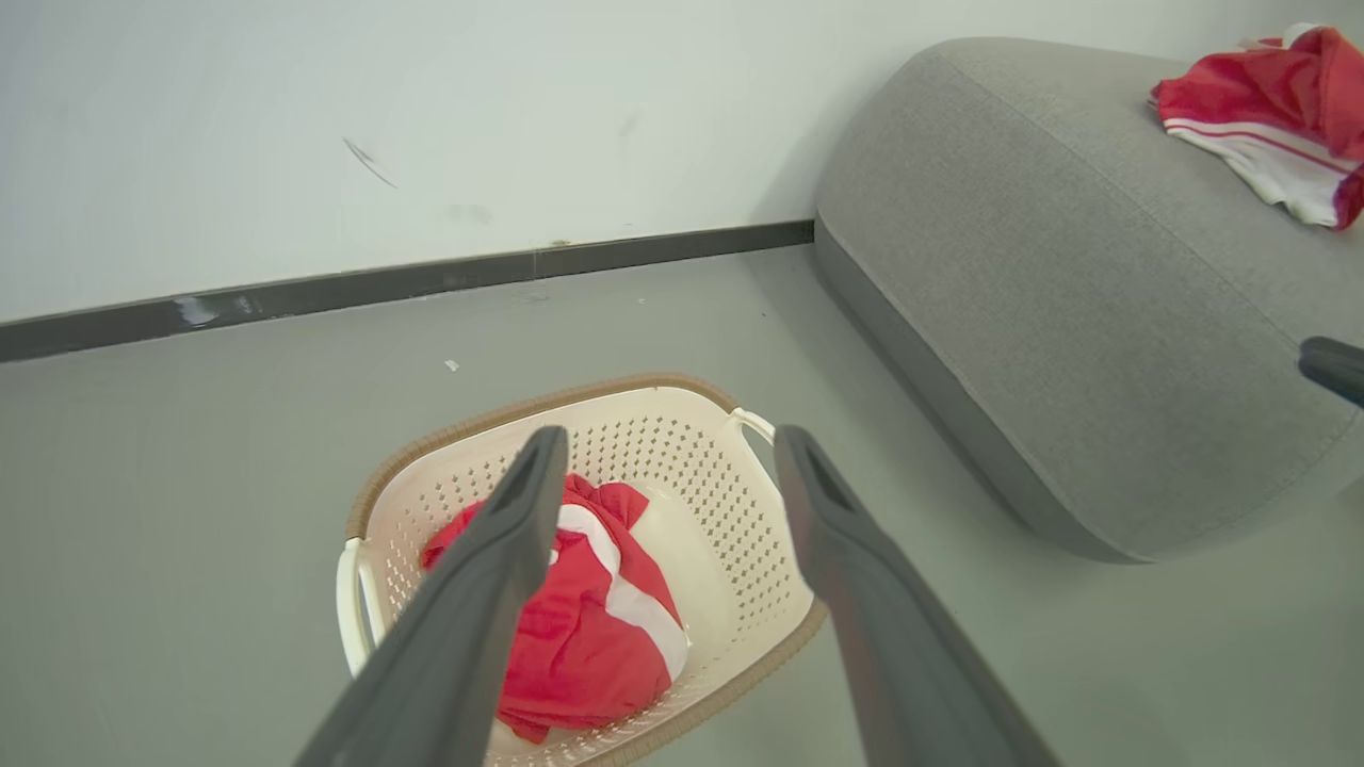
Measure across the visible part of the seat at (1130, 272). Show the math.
Actual size: about 36.3 cm
Opposite edges: (962, 455), (1228, 167)
Size in pixels = sqrt((1228 - 962)^2 + (455 - 167)^2) = 392 px
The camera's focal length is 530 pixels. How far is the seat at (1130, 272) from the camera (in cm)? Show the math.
Distance = focal length * actual size / size in pixels = 530 * 36.3 / 392 = 49.1 cm
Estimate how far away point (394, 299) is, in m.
0.60
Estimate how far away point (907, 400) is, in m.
0.69
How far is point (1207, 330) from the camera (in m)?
0.37
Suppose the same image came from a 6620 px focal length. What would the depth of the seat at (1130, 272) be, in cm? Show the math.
Distance = focal length * actual size / size in pixels = 6620 * 36.3 / 392 = 613.0 cm
